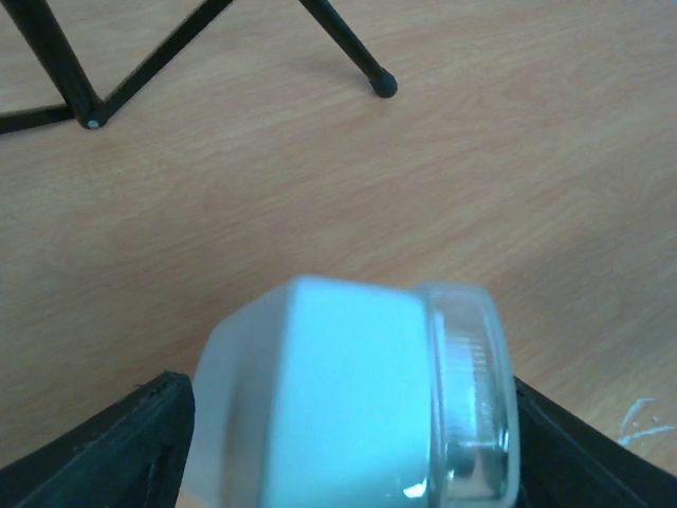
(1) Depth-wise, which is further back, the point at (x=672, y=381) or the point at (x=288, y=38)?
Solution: The point at (x=288, y=38).
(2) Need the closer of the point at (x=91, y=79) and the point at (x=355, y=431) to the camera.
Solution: The point at (x=355, y=431).
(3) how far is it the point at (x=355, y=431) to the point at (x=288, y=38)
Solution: 364 millimeters.
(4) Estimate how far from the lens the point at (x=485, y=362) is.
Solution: 69 millimeters.
